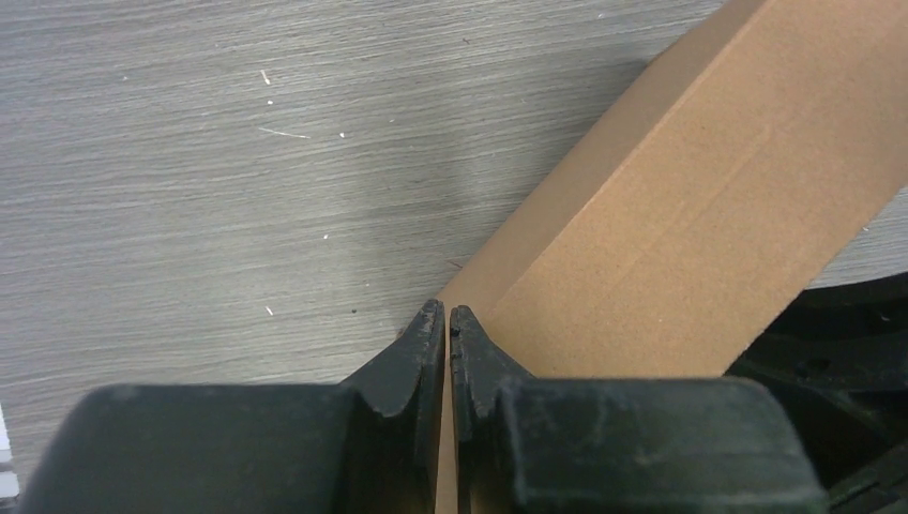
Query: tcp to the plain brown corrugated cardboard box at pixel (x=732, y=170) along the approach axis, how far
Answer in cm.
Result: About 3.2 centimeters
Query: So if I just push forward from here, do I pass within 5 centimeters of the plain brown corrugated cardboard box? Answer yes or no.
Result: No
